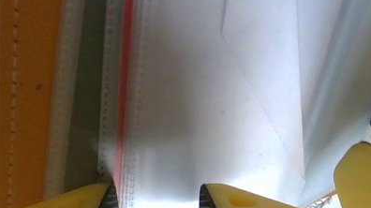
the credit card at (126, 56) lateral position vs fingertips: 0.7 centimetres to the left.
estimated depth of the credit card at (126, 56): 7.9 centimetres.
